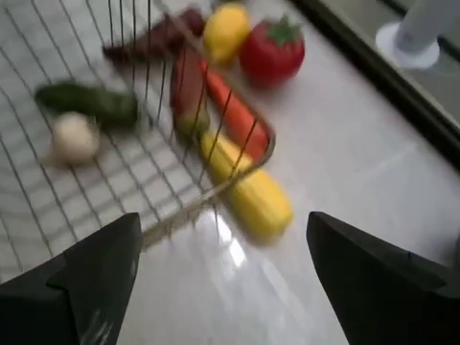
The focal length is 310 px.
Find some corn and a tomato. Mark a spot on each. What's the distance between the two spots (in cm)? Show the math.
Corn: at (259, 201), depth ≈ 26.9 cm
Tomato: at (271, 53), depth ≈ 31.2 cm
Difference across the image ≈ 14.6 cm
Depth difference = 31.2 - 26.9 = 4.3 cm
Straight-line distance = sqrt(difference across the image^2 + depth difference^2) = sqrt(14.6^2 + 4.3^2) = 15.2 cm
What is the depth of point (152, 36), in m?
0.362
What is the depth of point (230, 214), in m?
0.301
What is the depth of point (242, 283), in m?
0.274
